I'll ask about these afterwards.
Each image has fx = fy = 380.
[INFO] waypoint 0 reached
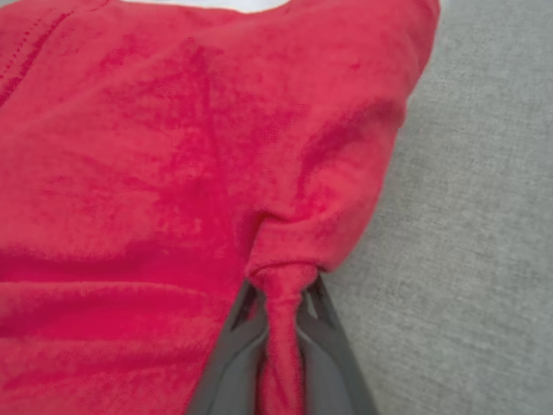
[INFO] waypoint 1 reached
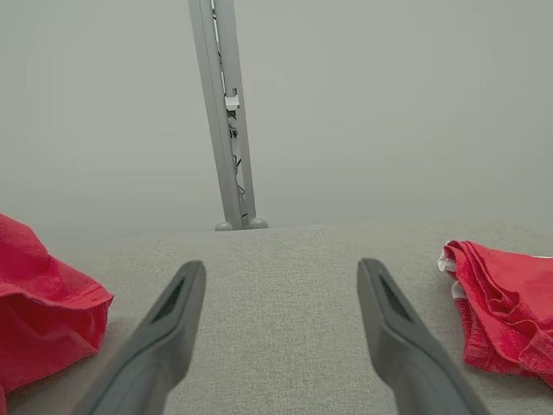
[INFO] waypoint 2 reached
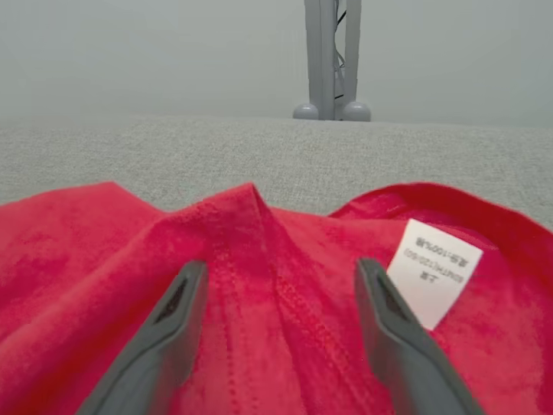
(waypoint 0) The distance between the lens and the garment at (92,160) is 11.6 centimeters.
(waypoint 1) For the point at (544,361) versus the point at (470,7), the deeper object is the point at (470,7).
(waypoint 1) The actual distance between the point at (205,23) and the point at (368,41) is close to 27.7 centimeters.
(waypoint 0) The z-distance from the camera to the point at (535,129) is 13.9 centimeters.
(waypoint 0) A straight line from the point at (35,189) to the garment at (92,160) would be 2.0 centimeters long.
